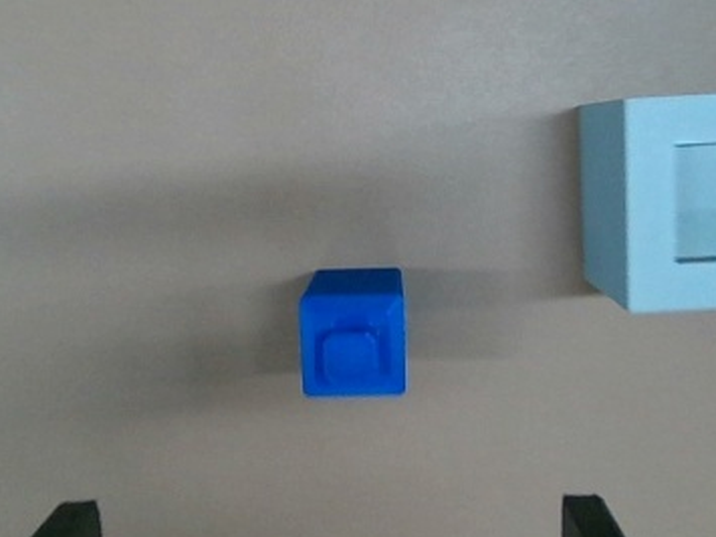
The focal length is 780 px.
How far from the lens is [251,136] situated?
0.397 meters

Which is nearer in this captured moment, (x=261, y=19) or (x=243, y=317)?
(x=261, y=19)

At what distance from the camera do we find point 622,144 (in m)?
0.318

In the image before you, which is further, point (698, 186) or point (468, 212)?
point (468, 212)

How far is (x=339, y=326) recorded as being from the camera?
0.337 m

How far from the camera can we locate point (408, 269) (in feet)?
1.329

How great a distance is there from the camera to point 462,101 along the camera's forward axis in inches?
15.31

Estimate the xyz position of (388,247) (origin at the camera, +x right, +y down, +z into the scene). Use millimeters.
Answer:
(16, -11, 404)

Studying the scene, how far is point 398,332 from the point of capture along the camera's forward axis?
0.338 metres

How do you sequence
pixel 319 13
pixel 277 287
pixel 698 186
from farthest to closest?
pixel 277 287 > pixel 319 13 > pixel 698 186

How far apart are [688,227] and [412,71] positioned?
153mm

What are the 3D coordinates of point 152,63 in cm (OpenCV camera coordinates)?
(-10.4, -10.4, 39.2)

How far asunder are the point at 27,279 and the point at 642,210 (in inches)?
12.15

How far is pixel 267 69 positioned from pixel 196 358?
0.155 meters

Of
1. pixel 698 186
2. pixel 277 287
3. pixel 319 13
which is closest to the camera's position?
pixel 698 186

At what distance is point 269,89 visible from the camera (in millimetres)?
392

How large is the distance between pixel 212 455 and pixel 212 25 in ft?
0.741

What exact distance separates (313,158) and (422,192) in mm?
58

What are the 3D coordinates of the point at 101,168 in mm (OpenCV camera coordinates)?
(-132, -52, 403)

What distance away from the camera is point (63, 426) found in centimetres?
42.8

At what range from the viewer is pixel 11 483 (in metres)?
0.434

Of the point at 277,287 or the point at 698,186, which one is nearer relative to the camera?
the point at 698,186

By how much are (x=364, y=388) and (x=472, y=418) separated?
0.100 metres
